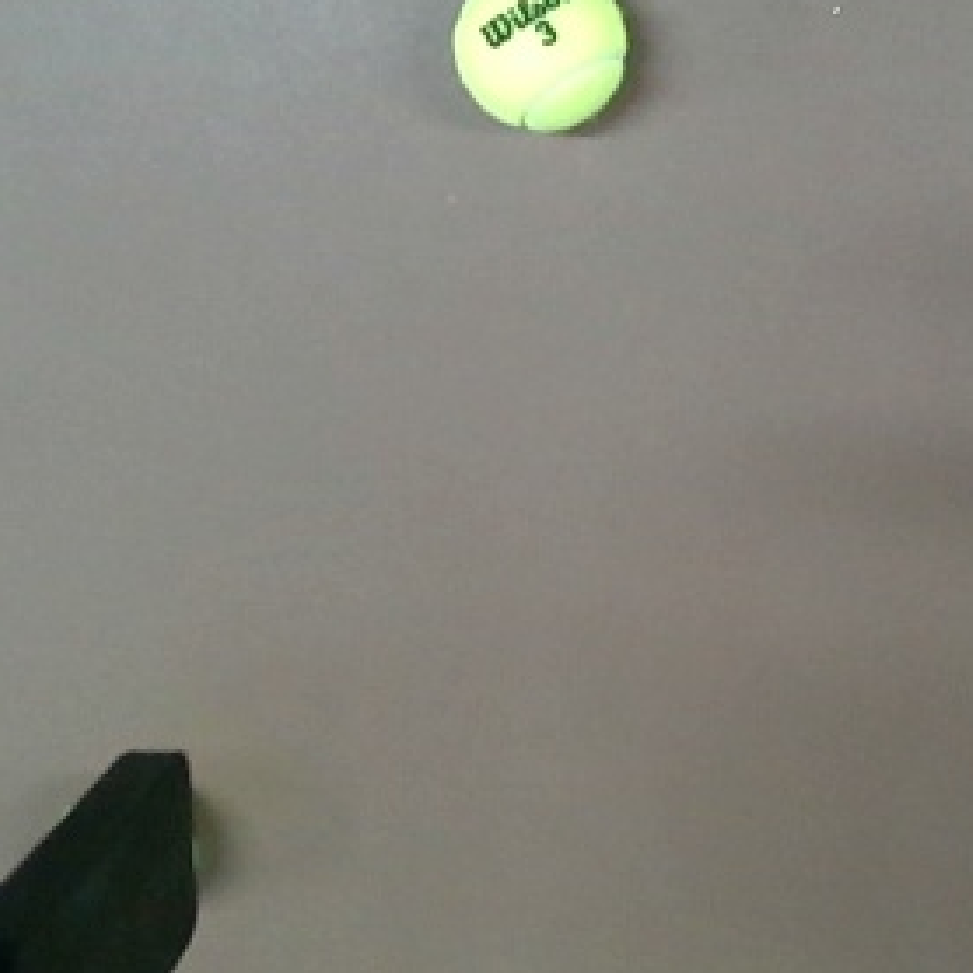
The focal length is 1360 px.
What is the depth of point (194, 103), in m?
0.59
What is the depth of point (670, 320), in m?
0.60
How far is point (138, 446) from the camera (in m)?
0.61
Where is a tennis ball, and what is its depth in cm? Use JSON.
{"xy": [540, 40], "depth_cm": 52.1}
